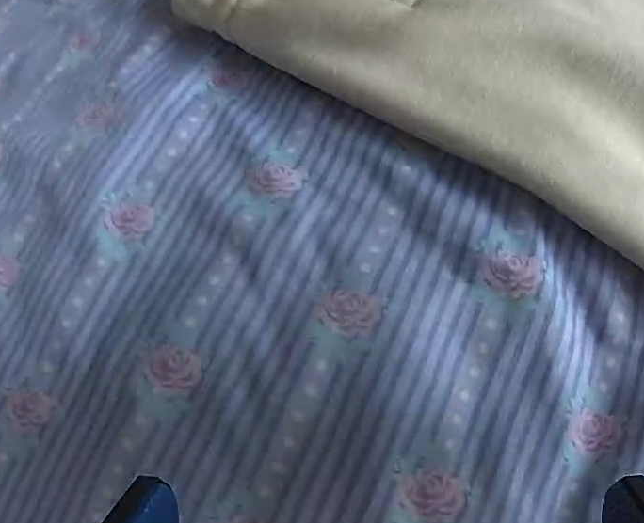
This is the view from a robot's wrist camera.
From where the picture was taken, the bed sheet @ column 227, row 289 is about 229 mm away.
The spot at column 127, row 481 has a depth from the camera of 195 mm.
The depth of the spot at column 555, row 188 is 221 mm.
